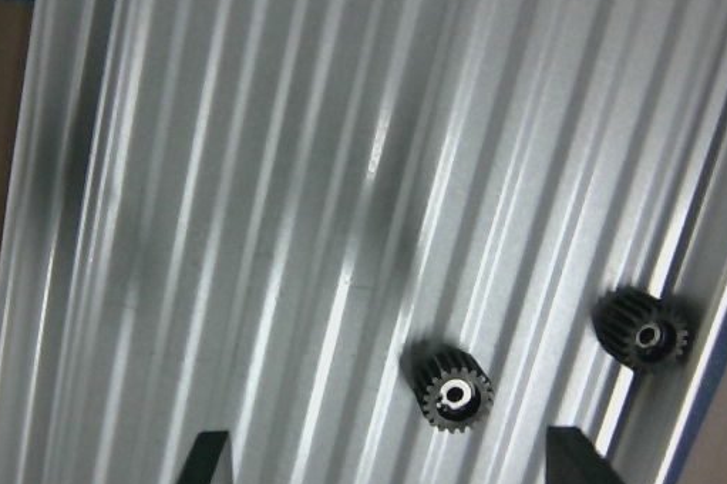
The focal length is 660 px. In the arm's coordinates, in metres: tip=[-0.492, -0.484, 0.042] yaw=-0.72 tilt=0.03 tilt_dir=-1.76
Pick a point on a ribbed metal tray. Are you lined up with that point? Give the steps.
Ribbed metal tray: pixel (345, 118)
Where the gripper would land: (374, 388)
Offset right in the image ≈ -0.007 m
Offset up in the image ≈ 0.081 m
Image right, in the arm's axes = (cos(yaw), sin(yaw)) = (cos(-0.72), sin(-0.72)) = (0.752, -0.659)
Image up, in the arm's axes = (-sin(yaw), cos(yaw)) = (0.659, 0.752)
Move = offset right × image right + offset up × image up = -0.007 × (0.752, -0.659) + 0.081 × (0.659, 0.752) = (0.048, 0.066) m
New position = tip + move = (-0.492, -0.484) + (0.048, 0.066) = (-0.444, -0.418) m
Distance to move = √(0.048² + 0.066²) = 0.082 m
Lined up (within 0.02 m)? 0.082 ≥ 0.02, so no
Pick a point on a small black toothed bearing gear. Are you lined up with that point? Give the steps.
Small black toothed bearing gear: pixel (642, 330)
Where the gripper would land: (374, 388)
Offset right in the image ≈ 0.078 m
Offset up in the image ≈ 0.019 m
Image right, in the arm's axes = (cos(yaw), sin(yaw)) = (cos(-0.72), sin(-0.72)) = (0.752, -0.659)
Image up, in the arm's axes = (-sin(yaw), cos(yaw)) = (0.659, 0.752)
Move = offset right × image right + offset up × image up = 0.078 × (0.752, -0.659) + 0.019 × (0.659, 0.752) = (0.071, -0.037) m
New position = tip + move = (-0.492, -0.484) + (0.071, -0.037) = (-0.421, -0.521) m
Distance to move = √(0.071² + (-0.037)²) = 0.080 m
Lined up (within 0.02 m)? 0.080 ≥ 0.02, so no
